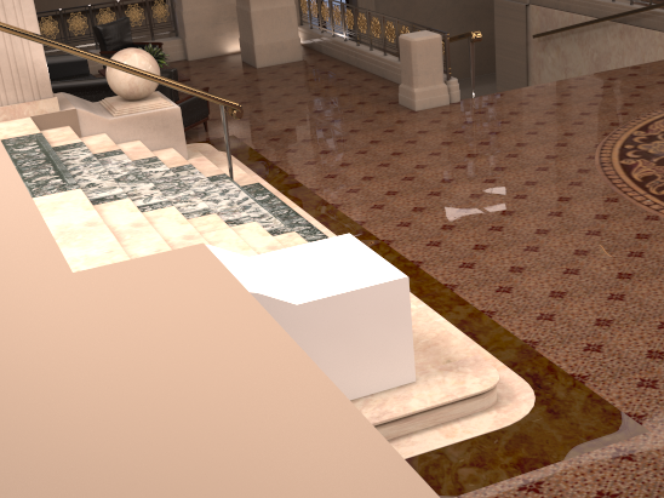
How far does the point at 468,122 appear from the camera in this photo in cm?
1173

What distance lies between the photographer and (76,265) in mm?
6100

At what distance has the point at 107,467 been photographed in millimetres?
4072

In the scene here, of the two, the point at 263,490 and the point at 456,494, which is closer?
the point at 263,490

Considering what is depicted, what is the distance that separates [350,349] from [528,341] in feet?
4.81

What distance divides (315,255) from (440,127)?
564 cm

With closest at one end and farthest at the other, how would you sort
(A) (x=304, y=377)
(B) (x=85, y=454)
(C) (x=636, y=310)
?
(B) (x=85, y=454) < (A) (x=304, y=377) < (C) (x=636, y=310)

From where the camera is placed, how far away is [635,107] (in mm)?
11708

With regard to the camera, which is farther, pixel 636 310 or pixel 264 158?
pixel 264 158

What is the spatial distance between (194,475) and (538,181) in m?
6.40

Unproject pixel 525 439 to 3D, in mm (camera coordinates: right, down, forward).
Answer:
(1052, 1035, 5735)

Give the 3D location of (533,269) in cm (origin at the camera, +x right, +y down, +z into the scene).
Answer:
(149, 15, 787)

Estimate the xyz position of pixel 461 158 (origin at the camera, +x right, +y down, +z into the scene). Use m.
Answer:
(1.27, -0.89, 10.57)

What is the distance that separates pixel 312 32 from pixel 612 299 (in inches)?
391

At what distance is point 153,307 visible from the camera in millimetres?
5455

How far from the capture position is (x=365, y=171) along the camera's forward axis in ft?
34.3

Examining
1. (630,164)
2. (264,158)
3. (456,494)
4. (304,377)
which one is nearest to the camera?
(304,377)

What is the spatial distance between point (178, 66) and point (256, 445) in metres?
12.6

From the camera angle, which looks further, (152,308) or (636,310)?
(636,310)

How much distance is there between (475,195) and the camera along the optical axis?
951cm

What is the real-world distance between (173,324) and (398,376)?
148cm

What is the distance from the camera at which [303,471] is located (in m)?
3.91

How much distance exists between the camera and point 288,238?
26.6 ft
